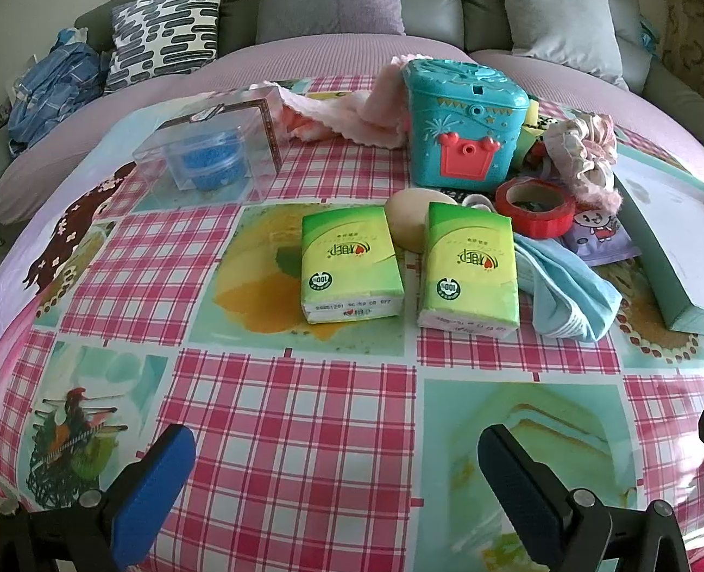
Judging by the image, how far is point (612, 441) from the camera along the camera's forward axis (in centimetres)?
11.1

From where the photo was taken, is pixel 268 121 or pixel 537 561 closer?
pixel 537 561

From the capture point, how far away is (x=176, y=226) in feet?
0.752

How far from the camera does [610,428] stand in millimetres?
116

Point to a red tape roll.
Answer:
[534,205]

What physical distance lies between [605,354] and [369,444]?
140mm

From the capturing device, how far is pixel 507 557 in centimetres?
8.7

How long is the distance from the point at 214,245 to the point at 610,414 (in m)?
0.254

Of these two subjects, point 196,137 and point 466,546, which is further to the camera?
point 196,137

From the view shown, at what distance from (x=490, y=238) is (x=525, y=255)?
0.029 m

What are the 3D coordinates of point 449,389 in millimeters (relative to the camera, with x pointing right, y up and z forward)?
(44, -45, 138)

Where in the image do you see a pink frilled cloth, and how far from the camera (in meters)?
(337,115), 0.279 meters

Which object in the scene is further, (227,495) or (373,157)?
(373,157)

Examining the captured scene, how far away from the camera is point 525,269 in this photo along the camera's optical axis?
0.164m

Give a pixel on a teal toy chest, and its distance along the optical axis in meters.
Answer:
(462, 121), 0.184 meters

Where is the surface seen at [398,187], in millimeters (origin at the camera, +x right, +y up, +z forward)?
(35, 73, 237)

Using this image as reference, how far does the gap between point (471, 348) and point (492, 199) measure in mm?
131

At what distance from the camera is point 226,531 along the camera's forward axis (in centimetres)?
9.8

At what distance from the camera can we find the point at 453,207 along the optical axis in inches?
6.49

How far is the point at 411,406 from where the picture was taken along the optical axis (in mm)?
134
